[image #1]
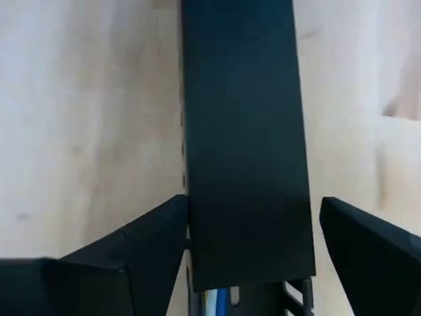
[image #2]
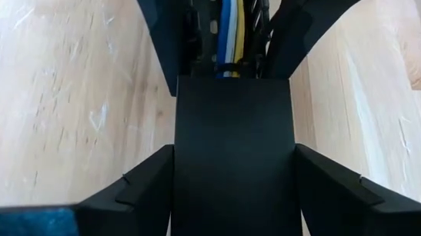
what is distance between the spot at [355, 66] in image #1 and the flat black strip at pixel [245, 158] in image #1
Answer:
About 131 millimeters.
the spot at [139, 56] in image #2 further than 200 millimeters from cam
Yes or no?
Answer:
No.
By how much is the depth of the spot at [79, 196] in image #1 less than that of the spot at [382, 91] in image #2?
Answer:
24 millimeters.
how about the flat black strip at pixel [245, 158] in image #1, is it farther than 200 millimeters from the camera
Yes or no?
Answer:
No.
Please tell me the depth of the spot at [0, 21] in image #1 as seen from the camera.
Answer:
About 164 millimeters.
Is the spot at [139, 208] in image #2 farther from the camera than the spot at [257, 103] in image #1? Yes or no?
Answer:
No.
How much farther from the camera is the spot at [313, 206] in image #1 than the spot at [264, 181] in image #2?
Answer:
68 millimeters.
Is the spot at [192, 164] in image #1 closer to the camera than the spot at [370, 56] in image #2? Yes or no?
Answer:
Yes.
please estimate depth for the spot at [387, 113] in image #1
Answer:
About 180 millimeters.
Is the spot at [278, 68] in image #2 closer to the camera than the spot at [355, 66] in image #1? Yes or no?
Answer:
Yes.
